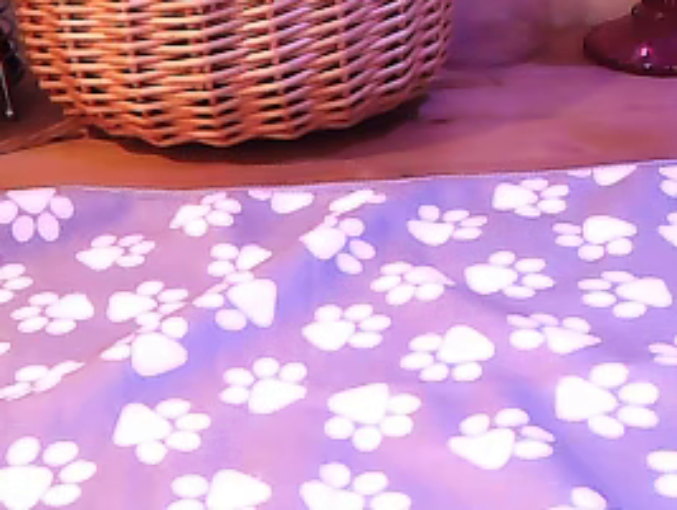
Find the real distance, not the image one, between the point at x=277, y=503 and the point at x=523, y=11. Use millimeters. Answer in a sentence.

distance from the point at x=277, y=503 to the point at x=523, y=11 is roughly 448 mm

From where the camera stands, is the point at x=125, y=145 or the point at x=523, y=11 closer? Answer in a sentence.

In the comparison between the point at x=125, y=145 and the point at x=523, y=11, the closer to the camera is the point at x=125, y=145.

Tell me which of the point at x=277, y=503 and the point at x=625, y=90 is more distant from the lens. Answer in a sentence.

Comparing the point at x=277, y=503 with the point at x=625, y=90, the object at greater depth is the point at x=625, y=90.

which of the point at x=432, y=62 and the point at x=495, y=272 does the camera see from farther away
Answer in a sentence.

Of the point at x=432, y=62 and the point at x=495, y=272, the one sitting further away is the point at x=432, y=62.

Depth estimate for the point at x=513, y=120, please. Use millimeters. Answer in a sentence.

From the lens, the point at x=513, y=120 is about 595 mm away.

